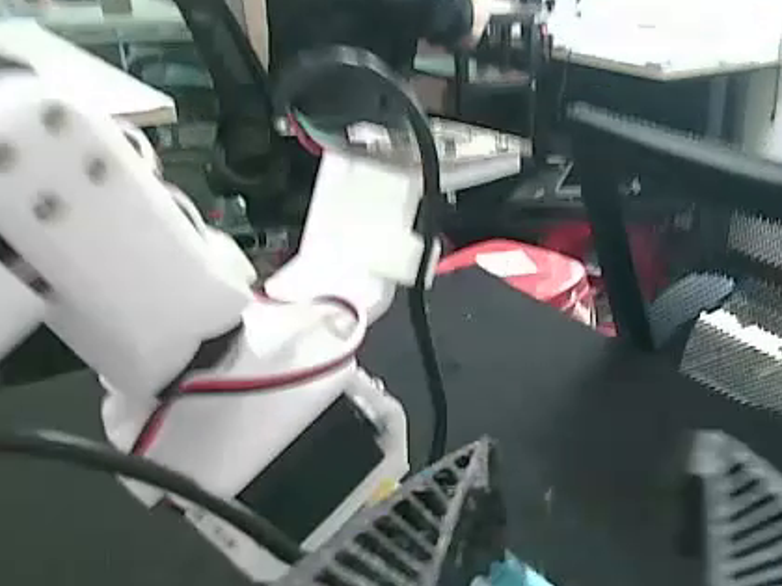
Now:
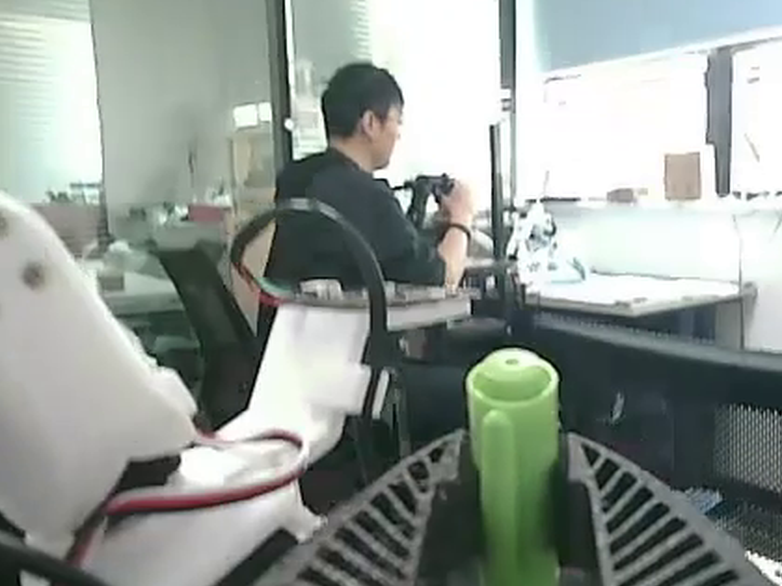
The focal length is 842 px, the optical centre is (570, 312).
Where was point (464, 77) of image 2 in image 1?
out of view
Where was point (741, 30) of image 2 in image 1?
out of view
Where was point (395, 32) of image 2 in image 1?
out of view
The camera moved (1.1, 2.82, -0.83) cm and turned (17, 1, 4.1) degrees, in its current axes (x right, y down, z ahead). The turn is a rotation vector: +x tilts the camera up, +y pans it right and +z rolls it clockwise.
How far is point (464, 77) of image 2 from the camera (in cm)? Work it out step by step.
In image 1: out of view, so can't triangulate
Depth by eye ~ 329.7 cm
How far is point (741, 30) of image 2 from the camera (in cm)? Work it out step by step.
In image 1: out of view, so can't triangulate
Depth by eye ~ 273.3 cm
